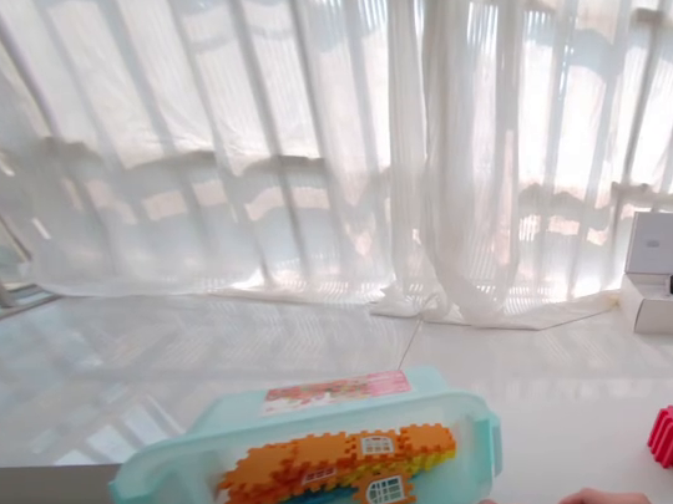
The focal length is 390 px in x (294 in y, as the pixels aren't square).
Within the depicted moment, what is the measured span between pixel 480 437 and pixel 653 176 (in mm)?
935

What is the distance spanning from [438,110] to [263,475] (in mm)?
826

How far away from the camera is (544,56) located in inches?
31.78

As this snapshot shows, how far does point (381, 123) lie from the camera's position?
0.970 metres

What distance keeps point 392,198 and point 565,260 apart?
1.541 feet

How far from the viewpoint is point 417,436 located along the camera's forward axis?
40.8 cm

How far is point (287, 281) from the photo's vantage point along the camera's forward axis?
4.124ft

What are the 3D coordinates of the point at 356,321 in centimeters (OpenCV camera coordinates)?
(3.4, 24.4, 118.3)

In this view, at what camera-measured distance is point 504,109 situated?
0.813 meters

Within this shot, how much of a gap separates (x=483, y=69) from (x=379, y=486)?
0.970m

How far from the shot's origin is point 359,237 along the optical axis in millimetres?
1072

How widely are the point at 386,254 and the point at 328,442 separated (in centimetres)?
74.2

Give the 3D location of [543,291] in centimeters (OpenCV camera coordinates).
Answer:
(52.4, 12.2, 103.3)

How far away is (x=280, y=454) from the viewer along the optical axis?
410 mm

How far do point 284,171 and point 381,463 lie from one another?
89.7 centimetres

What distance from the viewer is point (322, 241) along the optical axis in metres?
1.175

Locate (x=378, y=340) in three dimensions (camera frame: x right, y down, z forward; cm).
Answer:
(8.5, 31.8, 117.6)

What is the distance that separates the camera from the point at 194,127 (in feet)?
3.709
